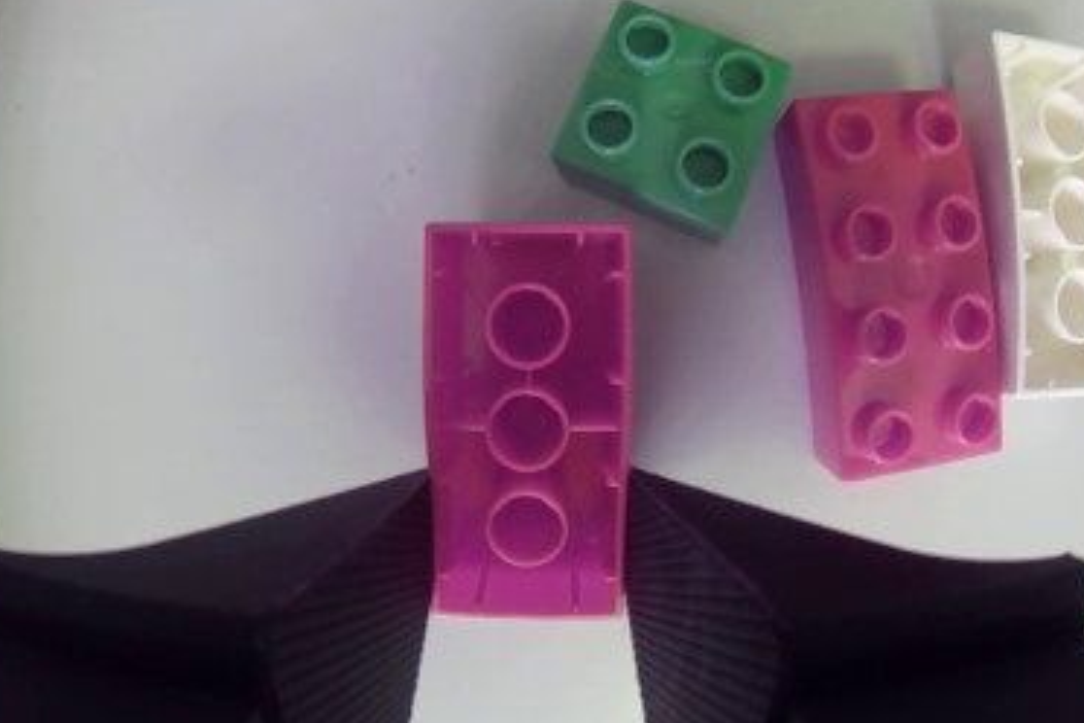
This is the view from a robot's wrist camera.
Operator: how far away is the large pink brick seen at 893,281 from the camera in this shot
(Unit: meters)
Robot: Estimated at 0.094 meters.
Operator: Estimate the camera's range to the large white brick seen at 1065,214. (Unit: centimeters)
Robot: I'd estimate 8.8 centimeters.
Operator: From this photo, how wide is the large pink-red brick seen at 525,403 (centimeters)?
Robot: Just about 3.3 centimeters.
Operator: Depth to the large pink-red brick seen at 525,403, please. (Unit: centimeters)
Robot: That's 10.3 centimeters.
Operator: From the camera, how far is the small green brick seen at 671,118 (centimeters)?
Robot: Roughly 10.2 centimeters.
